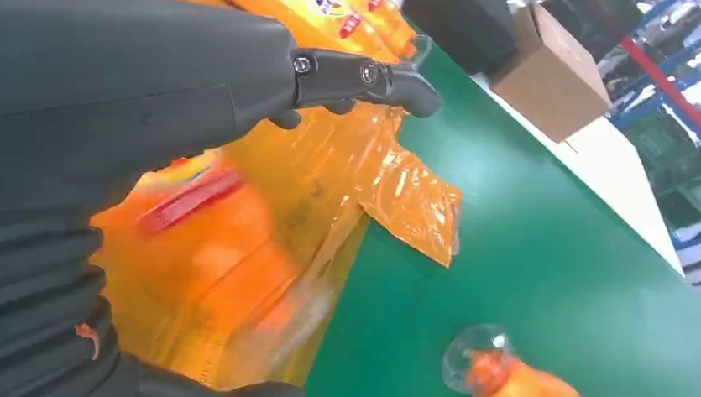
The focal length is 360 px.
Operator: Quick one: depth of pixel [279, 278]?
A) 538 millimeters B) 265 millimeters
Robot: B
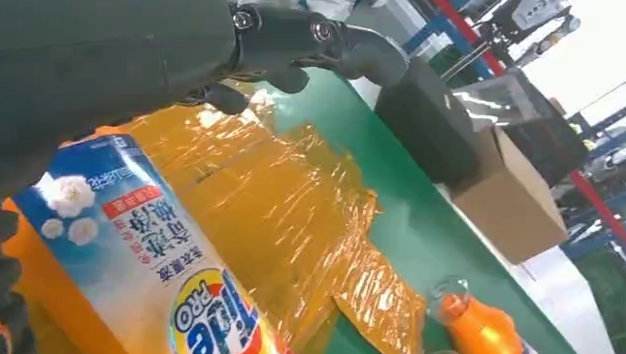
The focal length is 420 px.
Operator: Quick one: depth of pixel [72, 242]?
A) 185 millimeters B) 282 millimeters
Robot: A
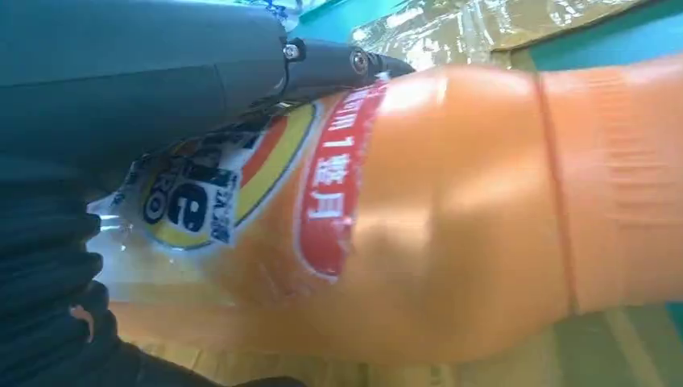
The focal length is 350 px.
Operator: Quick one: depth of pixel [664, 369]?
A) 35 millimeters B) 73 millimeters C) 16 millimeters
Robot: B
